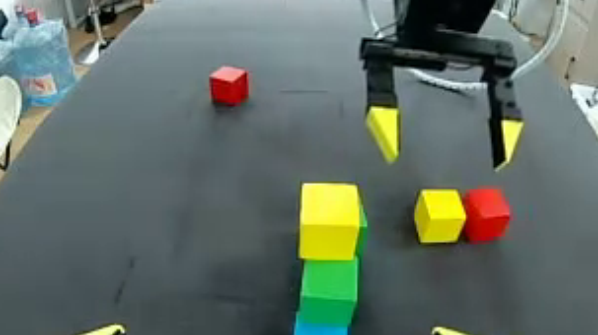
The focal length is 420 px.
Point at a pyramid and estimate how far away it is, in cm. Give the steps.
Location: (330, 284)
Edges: (301, 278), (358, 281)
Span in the image = √((358 − 301)² + (281 − 278)²) = 57 px
Physical span ≈ 3.1 cm
Depth = focal length × physical span ÷ span in the image = 420 × 3.1 ÷ 57 = 22.8 cm
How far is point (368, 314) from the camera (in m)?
0.27
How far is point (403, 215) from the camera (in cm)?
32.9
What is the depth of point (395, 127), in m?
0.30
